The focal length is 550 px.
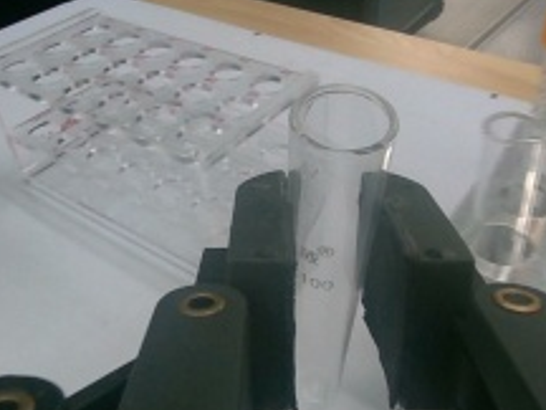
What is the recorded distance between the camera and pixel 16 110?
1.244ft

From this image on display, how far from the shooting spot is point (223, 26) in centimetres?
47.9

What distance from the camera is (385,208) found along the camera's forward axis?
0.290 feet

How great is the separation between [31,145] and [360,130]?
249mm

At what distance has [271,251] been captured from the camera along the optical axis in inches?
3.06

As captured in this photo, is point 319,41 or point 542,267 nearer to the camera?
point 542,267

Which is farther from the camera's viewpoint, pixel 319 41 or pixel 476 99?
pixel 319 41

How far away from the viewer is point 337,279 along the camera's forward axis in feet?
0.299

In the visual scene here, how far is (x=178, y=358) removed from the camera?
0.201ft

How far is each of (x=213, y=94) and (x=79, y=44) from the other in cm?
9.7

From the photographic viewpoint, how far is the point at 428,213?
8.7 centimetres

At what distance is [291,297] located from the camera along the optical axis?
77 millimetres

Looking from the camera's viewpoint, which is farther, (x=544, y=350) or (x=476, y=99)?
(x=476, y=99)

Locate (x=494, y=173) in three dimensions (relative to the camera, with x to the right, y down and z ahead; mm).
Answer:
(59, -8, 145)

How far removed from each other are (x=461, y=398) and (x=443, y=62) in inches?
16.54

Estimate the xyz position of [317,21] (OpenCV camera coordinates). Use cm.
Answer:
(4.3, -17.4, 52.8)

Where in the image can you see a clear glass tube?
[327, 239]

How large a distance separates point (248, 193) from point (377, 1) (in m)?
1.605
